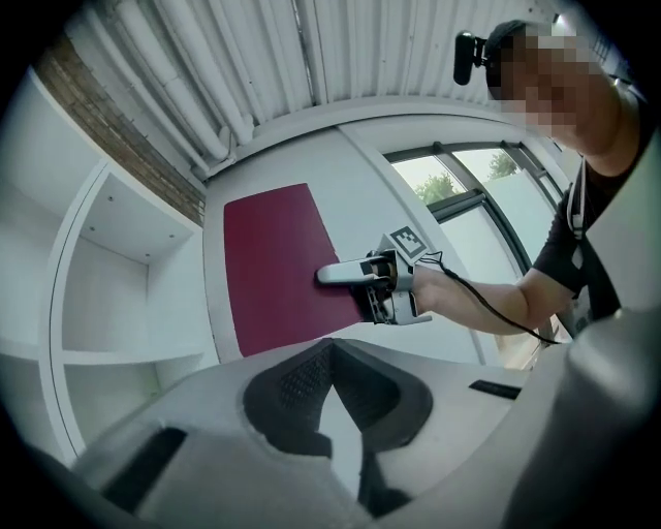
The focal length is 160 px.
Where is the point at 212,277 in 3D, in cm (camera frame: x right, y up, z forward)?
(-58.9, -7.7, 66.4)

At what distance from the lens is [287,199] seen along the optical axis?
281 mm

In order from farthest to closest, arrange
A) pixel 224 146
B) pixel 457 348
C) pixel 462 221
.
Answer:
pixel 462 221, pixel 224 146, pixel 457 348

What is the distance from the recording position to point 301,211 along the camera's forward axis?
271mm

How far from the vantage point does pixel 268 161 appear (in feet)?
2.953

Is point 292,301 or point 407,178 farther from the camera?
point 407,178

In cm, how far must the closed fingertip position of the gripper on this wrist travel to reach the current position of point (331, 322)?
9.0

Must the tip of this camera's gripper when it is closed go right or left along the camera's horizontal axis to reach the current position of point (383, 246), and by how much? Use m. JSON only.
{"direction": "right", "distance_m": 0.076}

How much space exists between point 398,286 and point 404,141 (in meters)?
1.558

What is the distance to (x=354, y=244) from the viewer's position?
649mm

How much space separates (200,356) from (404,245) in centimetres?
44.1

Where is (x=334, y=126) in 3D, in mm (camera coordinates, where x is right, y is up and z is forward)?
(25, 1034, 966)

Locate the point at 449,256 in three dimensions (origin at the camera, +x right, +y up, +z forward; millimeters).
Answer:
(518, 23, 583)

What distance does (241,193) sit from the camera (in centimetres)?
82.6

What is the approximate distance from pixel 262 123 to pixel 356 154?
760mm

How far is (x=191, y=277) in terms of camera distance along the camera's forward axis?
30.1 centimetres

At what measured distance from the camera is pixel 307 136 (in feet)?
3.124

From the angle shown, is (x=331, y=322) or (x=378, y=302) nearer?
(x=331, y=322)

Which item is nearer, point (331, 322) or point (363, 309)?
point (331, 322)

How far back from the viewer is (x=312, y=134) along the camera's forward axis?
957 mm

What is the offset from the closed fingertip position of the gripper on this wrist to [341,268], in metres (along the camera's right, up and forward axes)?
(0.006, 0.045, 0.094)

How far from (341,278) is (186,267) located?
394 mm

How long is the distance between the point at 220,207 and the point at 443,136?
2098mm

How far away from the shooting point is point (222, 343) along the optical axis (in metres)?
0.562

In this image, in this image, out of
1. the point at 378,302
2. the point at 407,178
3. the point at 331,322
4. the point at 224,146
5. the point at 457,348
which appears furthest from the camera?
the point at 407,178

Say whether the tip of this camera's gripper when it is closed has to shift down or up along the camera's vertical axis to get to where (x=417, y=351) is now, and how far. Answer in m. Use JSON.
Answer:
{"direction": "down", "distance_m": 0.284}

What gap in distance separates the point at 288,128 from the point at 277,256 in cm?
110.0
